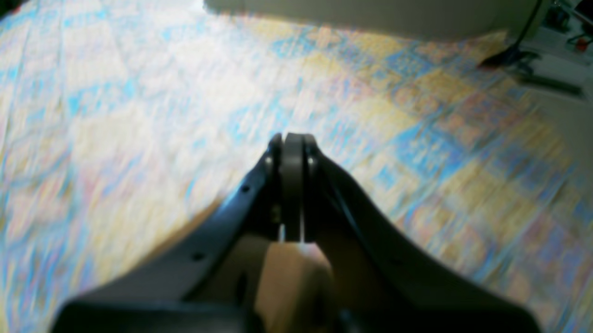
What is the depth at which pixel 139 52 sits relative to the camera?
1.388ft

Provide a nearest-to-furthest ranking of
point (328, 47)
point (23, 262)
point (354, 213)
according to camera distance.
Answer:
point (354, 213) → point (23, 262) → point (328, 47)

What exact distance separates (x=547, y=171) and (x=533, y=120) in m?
0.109

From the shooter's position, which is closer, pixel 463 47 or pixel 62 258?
pixel 62 258

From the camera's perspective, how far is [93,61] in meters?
0.397

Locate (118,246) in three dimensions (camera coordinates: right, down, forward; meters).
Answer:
(-0.162, 0.073, 0.232)

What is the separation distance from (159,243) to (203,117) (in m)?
0.173

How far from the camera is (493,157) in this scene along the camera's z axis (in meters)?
0.325

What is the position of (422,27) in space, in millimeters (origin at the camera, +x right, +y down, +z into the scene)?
(262, -289, 520)

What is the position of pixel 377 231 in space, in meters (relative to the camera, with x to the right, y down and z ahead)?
(0.021, 0.017, 0.066)

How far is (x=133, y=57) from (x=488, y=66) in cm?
62.4

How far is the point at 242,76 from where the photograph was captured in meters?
0.403

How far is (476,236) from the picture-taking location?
25.7 cm

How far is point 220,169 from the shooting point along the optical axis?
291 millimetres

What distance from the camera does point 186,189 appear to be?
0.272 meters

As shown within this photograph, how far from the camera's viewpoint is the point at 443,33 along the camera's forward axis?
1.732 feet

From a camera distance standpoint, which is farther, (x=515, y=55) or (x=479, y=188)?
(x=515, y=55)

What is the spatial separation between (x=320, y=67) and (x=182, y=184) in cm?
29.3

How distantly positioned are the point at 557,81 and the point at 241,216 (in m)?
0.645

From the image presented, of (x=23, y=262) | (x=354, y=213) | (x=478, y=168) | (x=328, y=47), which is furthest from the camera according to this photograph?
(x=328, y=47)

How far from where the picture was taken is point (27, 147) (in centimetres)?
29.2

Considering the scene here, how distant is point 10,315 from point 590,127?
2.370 feet

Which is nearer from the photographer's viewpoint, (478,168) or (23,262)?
(23,262)
